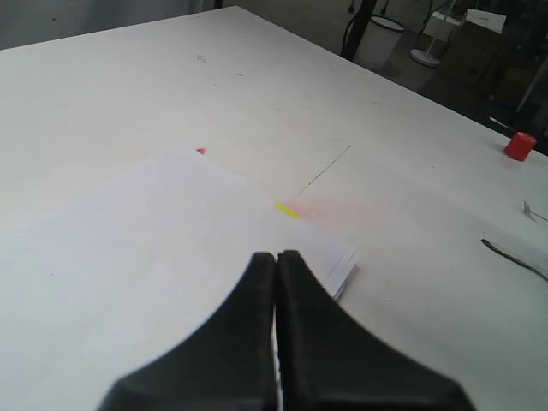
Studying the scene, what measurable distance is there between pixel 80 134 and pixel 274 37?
1.576ft

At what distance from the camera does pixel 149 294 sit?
31.9 centimetres

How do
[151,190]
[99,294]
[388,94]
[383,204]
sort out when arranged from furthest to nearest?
1. [388,94]
2. [383,204]
3. [151,190]
4. [99,294]

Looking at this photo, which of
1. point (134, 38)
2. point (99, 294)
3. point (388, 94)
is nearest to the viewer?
point (99, 294)

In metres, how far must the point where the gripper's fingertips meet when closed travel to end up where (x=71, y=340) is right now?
0.219

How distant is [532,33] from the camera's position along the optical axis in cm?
335.6

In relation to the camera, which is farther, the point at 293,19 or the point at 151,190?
the point at 293,19

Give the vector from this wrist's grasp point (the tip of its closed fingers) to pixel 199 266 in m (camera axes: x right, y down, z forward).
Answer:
(-0.063, 0.035, 0.231)

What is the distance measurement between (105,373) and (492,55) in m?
3.484

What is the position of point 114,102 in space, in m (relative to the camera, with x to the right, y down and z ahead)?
(-0.190, -0.100, 0.508)

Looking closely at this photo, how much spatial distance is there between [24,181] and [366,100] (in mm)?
512

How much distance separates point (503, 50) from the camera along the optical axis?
319.1cm

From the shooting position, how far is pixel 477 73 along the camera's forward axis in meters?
3.201

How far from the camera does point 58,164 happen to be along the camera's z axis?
0.402m

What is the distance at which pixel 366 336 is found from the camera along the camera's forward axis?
74 millimetres

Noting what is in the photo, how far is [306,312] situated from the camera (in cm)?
8.3

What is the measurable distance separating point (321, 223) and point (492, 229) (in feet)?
0.735

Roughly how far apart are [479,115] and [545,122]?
0.533 m

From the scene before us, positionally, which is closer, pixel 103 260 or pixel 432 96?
pixel 103 260

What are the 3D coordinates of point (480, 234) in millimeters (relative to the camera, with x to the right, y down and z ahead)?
(241, 56, 494)

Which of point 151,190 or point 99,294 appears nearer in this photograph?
point 99,294

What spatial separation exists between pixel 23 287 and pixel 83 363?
7.4 centimetres

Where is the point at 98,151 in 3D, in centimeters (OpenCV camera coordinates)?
(-17.8, -3.5, 43.1)

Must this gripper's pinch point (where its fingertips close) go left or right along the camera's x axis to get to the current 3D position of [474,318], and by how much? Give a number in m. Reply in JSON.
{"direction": "right", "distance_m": 0.183}

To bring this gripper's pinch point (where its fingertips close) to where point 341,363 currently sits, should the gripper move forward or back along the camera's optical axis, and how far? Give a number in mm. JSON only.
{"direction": "back", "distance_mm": 56}

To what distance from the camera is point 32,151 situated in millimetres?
406

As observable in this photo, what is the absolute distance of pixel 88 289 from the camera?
0.309 m
